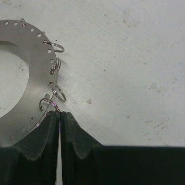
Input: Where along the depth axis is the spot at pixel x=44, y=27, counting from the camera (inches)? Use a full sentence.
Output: From the lens, the spot at pixel x=44, y=27 is about 8.4 inches away.
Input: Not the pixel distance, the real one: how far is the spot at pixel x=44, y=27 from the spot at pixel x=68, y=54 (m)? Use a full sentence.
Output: From the spot at pixel x=44, y=27 to the spot at pixel x=68, y=54 it is 0.043 metres.
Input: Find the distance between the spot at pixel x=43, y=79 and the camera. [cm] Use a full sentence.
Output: The spot at pixel x=43, y=79 sits 18.2 centimetres from the camera.
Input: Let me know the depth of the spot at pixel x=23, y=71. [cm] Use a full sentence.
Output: Along the camera's viewing axis, the spot at pixel x=23, y=71 is 19.8 centimetres out.
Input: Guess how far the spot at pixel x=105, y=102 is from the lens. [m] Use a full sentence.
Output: The camera sees the spot at pixel x=105, y=102 at a depth of 0.207 metres.
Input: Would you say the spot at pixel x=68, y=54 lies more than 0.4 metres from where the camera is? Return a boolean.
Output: false
